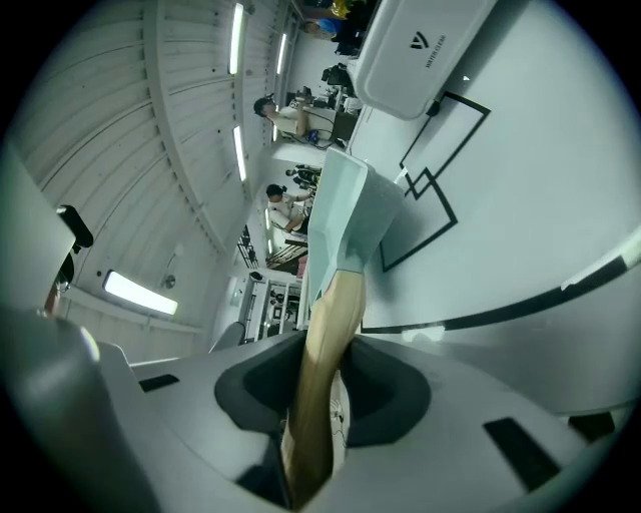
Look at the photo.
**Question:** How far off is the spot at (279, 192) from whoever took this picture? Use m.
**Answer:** around 1.949 m

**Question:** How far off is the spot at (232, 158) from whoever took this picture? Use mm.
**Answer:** around 3004 mm

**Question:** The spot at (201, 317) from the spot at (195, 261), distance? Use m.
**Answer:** around 1.410 m

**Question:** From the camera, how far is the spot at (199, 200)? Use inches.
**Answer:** around 81.3 in

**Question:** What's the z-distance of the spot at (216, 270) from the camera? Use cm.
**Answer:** around 338.5 cm

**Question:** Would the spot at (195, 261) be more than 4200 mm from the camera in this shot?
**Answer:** nope

